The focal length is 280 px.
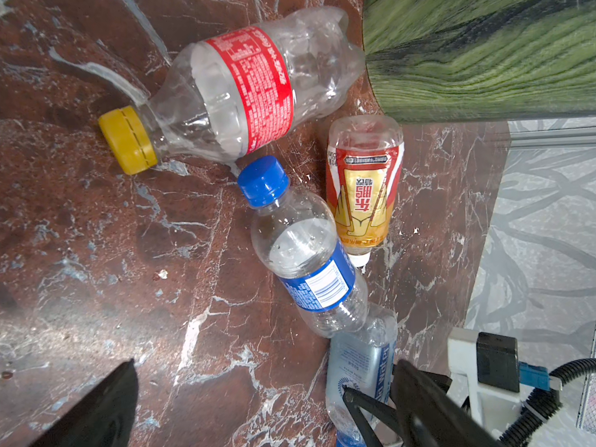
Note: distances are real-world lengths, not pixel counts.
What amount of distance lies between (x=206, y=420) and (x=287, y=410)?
3.82 inches

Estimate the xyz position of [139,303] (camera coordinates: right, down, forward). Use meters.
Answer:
(-0.100, 0.047, 0.163)

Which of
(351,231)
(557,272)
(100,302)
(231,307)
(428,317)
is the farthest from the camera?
(557,272)

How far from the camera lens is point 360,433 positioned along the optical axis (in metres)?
0.277

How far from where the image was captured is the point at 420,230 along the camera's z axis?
0.459 metres

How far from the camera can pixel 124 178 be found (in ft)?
0.483

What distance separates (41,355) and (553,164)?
1034 mm

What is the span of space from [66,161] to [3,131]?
0.025 m

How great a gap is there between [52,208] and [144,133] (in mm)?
60

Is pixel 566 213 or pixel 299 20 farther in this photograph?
pixel 566 213

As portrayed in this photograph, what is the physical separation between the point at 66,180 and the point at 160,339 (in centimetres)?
10.8

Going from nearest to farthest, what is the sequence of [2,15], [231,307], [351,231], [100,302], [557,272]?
[2,15], [100,302], [231,307], [351,231], [557,272]

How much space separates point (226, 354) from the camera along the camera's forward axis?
0.714ft

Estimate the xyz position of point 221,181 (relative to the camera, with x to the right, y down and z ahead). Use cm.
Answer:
(-5.6, -2.8, 19.4)

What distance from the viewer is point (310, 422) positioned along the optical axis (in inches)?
12.43

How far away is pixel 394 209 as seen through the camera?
15.41 inches

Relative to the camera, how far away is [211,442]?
0.719 ft

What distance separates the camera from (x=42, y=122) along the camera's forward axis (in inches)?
4.66

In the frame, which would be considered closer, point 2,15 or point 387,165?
point 2,15

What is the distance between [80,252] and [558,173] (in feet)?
3.279

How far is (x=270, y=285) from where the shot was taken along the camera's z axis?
0.796 ft

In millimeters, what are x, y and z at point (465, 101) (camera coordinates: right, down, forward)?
(151, -105, 275)
